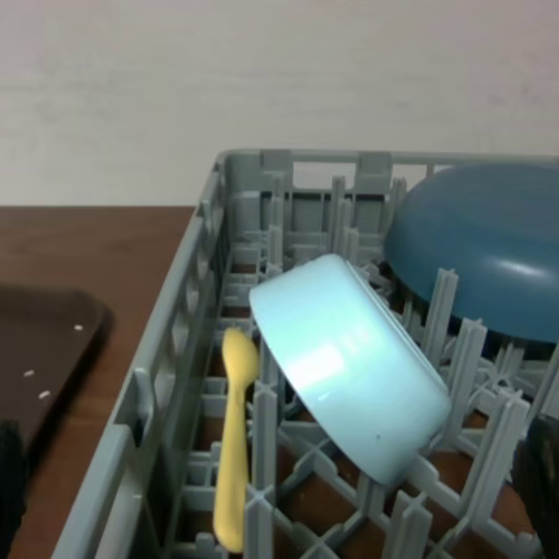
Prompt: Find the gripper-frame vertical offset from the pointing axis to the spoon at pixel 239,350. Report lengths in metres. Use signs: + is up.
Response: -0.107

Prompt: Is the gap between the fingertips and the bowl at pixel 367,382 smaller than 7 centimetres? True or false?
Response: false

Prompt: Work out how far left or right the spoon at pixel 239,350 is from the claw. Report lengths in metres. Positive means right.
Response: -0.017

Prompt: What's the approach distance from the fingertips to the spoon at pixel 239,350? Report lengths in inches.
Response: 8.1

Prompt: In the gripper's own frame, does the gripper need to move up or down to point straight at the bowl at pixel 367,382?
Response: down

